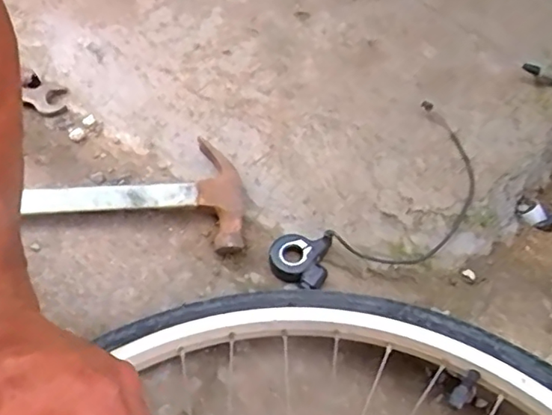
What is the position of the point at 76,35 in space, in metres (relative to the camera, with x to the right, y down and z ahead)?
(-0.253, -0.218, 0.710)

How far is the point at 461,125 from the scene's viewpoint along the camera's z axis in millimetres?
632

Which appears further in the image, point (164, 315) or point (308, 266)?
point (308, 266)

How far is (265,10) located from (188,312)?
419 millimetres

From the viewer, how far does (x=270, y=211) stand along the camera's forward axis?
1.979 feet

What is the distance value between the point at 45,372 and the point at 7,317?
4.3 cm

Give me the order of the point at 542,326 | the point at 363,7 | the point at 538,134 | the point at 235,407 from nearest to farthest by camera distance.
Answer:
1. the point at 235,407
2. the point at 542,326
3. the point at 538,134
4. the point at 363,7

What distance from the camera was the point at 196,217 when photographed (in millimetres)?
607

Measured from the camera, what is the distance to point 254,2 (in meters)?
0.741

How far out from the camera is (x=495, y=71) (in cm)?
63.9

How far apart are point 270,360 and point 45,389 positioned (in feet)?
1.001

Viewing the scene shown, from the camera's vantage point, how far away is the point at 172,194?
59.3cm

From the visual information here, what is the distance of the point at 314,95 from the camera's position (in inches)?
25.34

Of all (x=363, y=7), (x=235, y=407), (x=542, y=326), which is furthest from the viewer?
(x=363, y=7)

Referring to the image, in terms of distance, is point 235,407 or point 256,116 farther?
point 256,116

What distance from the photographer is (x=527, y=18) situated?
70.6cm

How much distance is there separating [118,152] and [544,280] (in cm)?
48.0

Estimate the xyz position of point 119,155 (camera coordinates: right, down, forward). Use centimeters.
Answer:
(-18.1, -6.0, 65.1)

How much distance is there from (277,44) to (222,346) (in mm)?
368

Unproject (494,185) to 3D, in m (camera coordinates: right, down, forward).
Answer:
(0.229, -0.023, 0.597)

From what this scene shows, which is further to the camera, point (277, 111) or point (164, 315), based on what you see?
point (277, 111)

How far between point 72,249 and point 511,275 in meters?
0.447

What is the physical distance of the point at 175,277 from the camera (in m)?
0.568
